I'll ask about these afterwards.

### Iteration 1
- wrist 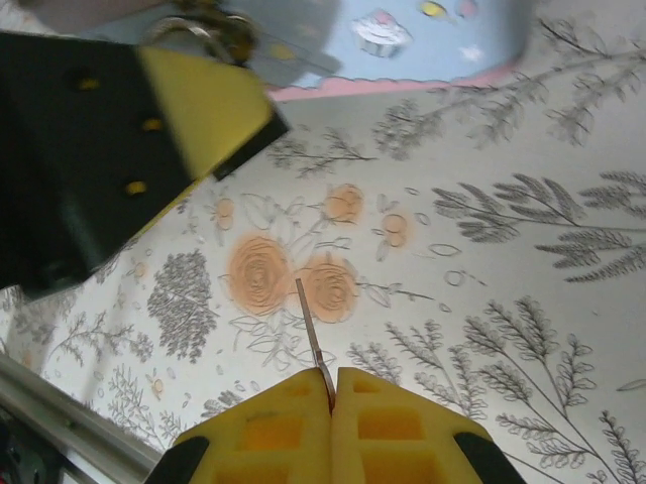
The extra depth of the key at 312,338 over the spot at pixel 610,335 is 5.3 cm.
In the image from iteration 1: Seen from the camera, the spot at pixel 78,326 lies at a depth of 28.3 cm.

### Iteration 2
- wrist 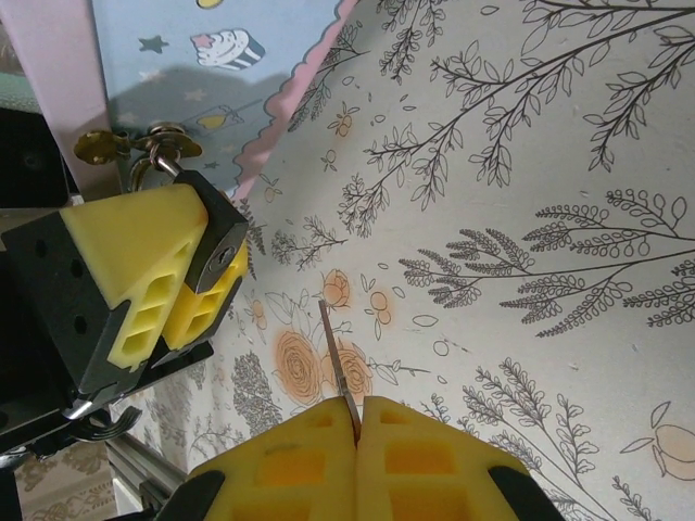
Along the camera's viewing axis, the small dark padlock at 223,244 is 13.7 cm out.

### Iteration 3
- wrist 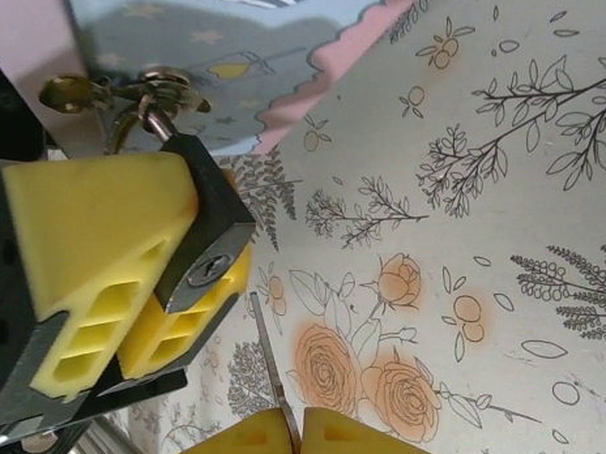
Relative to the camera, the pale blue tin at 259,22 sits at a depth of 9.6 cm.

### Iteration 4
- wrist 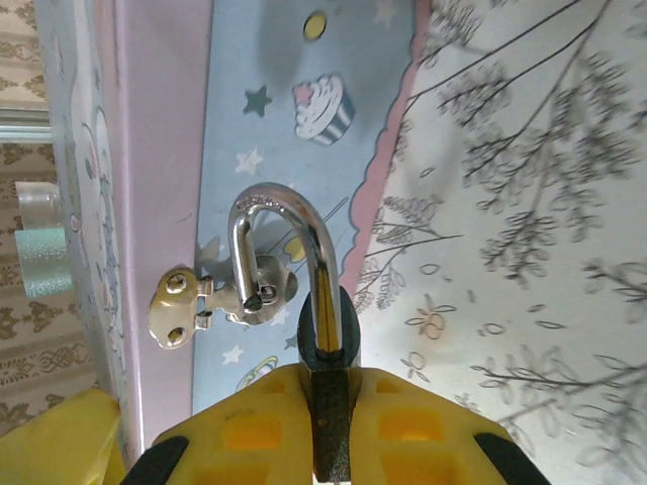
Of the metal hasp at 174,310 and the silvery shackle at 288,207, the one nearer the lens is the silvery shackle.
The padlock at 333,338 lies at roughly 8.0 cm from the camera.
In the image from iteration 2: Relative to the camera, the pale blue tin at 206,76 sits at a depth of 11.9 cm.
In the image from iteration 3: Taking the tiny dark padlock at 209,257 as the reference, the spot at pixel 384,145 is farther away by 5.4 cm.
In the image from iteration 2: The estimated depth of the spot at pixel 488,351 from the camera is 13.6 cm.
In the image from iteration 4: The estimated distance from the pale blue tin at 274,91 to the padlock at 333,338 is 5.5 cm.
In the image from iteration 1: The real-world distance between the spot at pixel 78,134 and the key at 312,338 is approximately 11.8 cm.
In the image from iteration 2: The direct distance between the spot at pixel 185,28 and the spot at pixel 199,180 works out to 4.7 cm.
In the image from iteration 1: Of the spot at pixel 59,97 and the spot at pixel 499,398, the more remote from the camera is the spot at pixel 499,398.
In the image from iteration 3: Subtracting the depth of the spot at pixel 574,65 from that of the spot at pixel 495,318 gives 2.0 cm.
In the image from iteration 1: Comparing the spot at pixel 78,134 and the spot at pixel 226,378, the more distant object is the spot at pixel 226,378.
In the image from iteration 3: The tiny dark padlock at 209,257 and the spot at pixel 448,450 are 9.8 cm apart.
